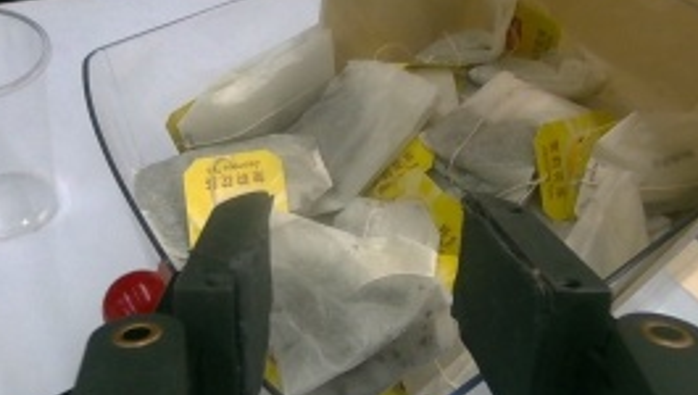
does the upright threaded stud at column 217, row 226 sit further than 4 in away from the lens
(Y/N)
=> I can't answer that: there isn't an upright threaded stud in the photo.
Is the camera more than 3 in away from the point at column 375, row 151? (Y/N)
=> Y
